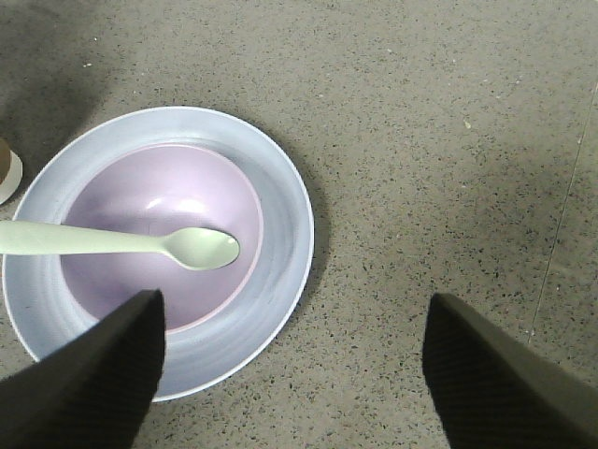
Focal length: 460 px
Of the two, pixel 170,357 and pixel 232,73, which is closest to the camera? pixel 170,357
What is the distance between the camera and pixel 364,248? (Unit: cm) 34.9
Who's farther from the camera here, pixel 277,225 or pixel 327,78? pixel 327,78
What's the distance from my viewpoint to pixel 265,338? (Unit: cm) 30.4
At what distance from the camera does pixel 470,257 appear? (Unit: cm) 34.2
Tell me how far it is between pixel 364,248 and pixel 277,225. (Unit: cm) 6.8
